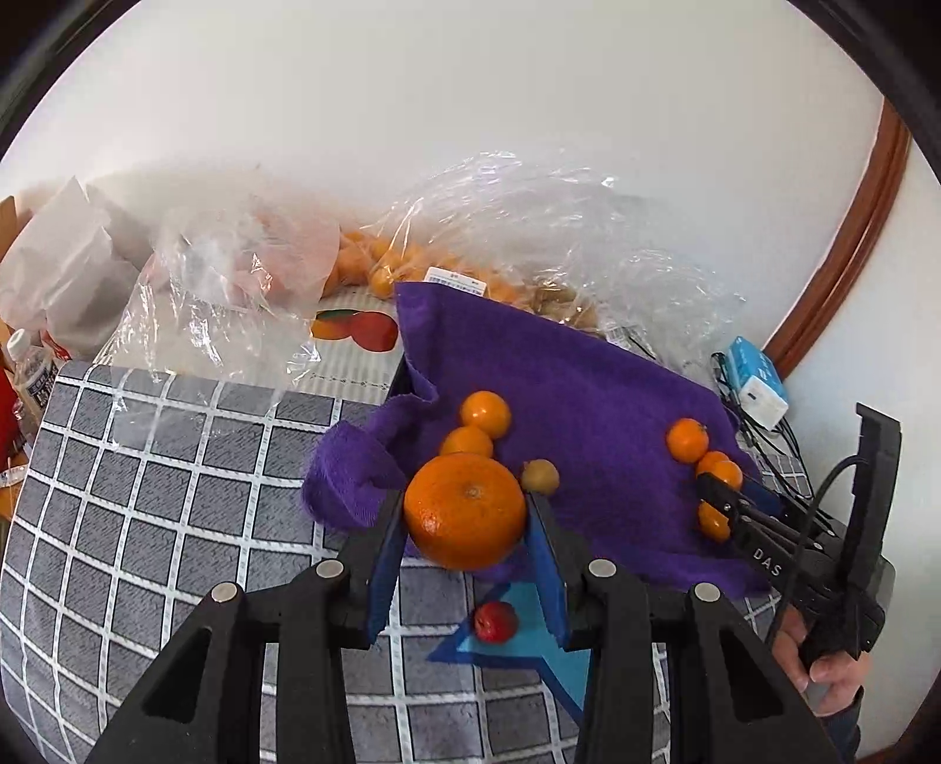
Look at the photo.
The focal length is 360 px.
gripper opening for the orange near x=465, y=505	3.8 cm.
3D dist the towel near x=596, y=409 to the orange near x=465, y=505	23.1 cm.
the towel z distance from camera	30.3 cm.
